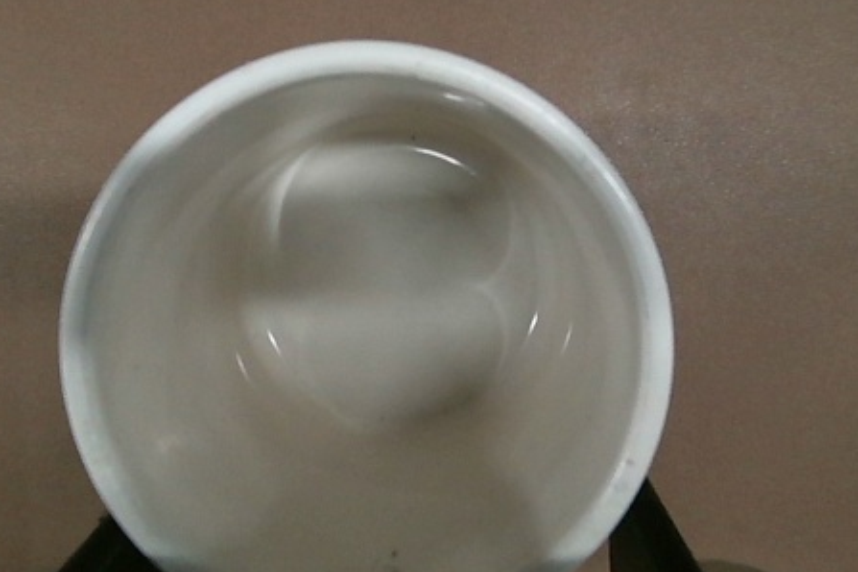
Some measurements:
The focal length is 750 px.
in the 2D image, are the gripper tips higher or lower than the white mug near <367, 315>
lower
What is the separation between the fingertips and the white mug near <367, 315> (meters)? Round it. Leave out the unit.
0.05
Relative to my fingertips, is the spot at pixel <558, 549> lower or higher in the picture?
lower
